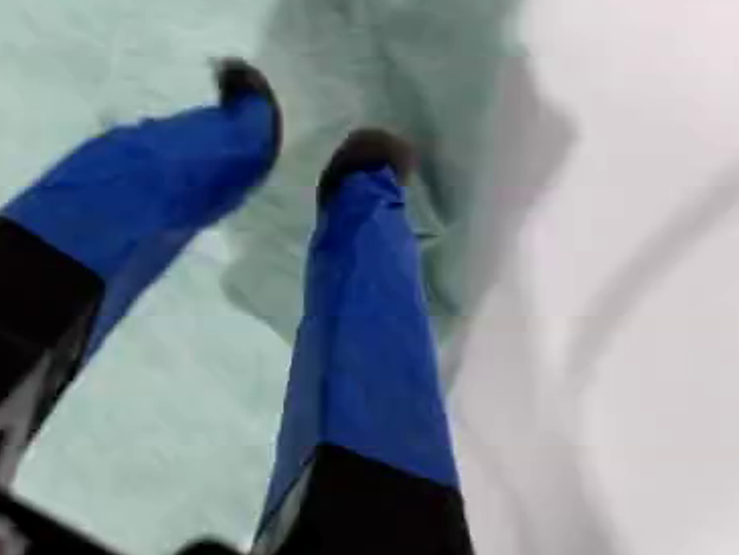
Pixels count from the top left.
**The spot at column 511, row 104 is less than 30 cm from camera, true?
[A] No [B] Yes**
B

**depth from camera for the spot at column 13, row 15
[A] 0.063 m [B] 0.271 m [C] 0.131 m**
B

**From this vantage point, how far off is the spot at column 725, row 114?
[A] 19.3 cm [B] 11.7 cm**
A

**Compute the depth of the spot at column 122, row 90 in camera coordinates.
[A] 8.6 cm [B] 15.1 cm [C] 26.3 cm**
C

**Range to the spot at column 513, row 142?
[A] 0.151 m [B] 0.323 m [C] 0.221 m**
C

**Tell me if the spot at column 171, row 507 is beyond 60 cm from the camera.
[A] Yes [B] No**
B

